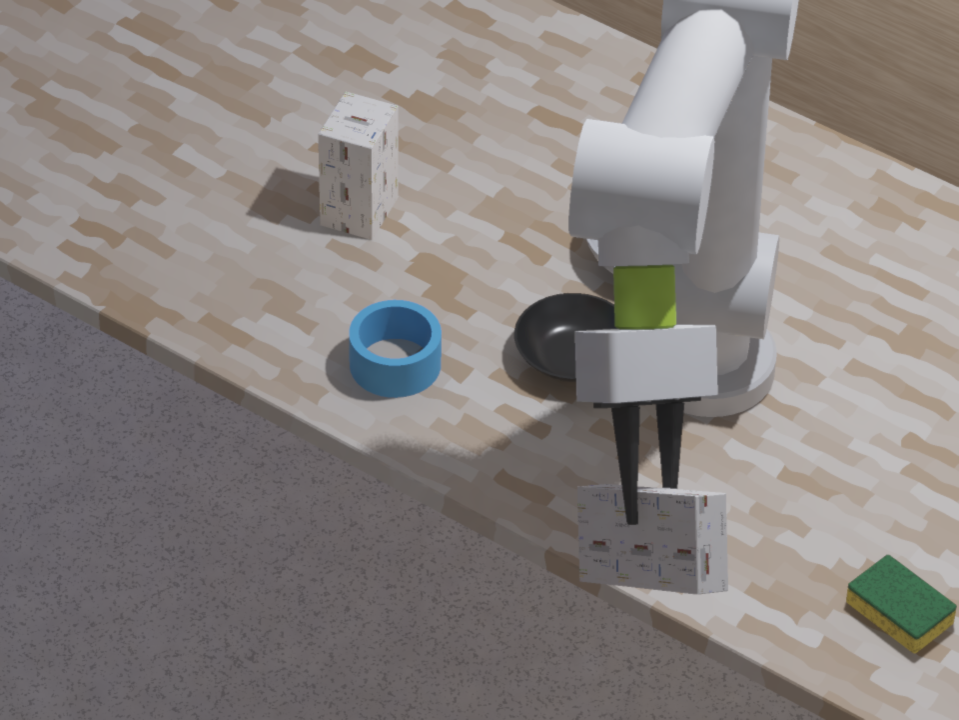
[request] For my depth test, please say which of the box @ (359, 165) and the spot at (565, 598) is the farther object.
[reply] The spot at (565, 598)
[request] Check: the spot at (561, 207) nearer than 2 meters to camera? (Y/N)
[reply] N
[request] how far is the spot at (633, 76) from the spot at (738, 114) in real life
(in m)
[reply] Approx. 0.71 meters
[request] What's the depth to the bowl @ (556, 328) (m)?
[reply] Approx. 3.76 meters
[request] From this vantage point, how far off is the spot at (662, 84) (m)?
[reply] Approx. 3.21 meters
